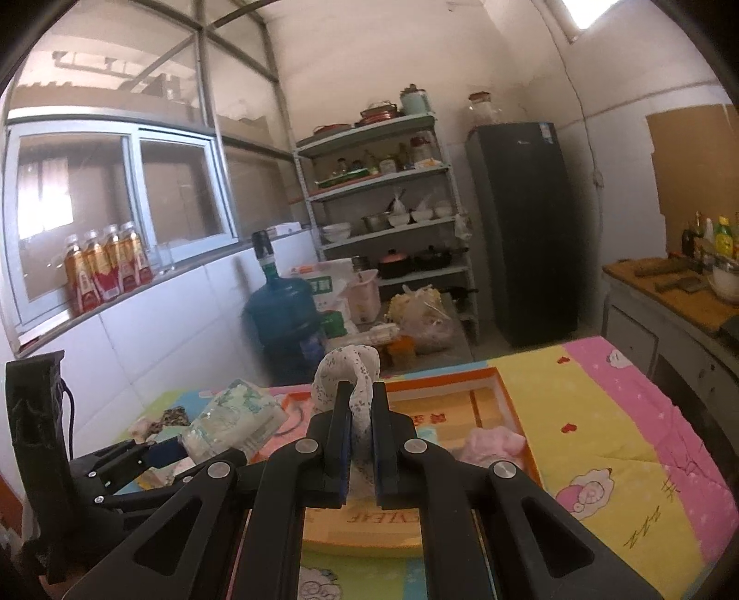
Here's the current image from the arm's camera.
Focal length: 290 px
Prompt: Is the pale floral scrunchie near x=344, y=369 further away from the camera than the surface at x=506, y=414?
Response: no

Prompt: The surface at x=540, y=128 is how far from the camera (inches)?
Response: 46.5 in

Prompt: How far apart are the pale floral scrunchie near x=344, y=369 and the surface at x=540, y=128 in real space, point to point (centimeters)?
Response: 188.6 cm

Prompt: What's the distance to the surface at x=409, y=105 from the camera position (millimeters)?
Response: 1505 mm

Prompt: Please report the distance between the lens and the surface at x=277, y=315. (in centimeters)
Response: 101.5 cm

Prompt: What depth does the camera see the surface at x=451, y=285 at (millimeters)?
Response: 2017 mm

